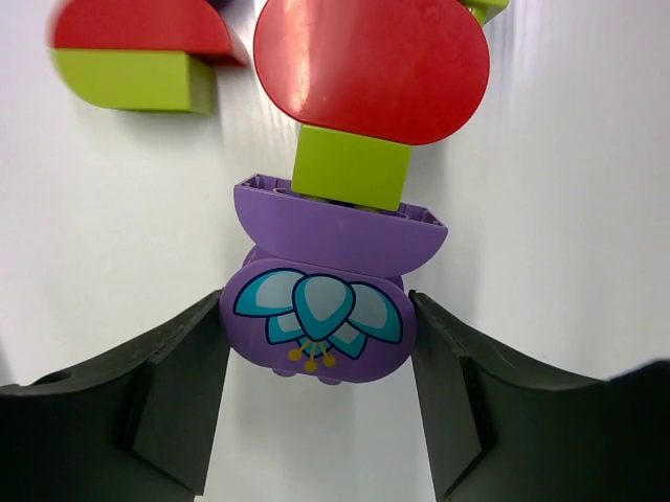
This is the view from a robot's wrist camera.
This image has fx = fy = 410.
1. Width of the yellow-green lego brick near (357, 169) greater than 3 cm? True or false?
False
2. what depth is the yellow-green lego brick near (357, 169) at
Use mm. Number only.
114
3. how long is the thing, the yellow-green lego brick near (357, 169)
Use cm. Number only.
3.1
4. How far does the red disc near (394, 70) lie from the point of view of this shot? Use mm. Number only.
106
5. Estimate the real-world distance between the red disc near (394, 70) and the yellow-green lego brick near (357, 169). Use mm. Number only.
27
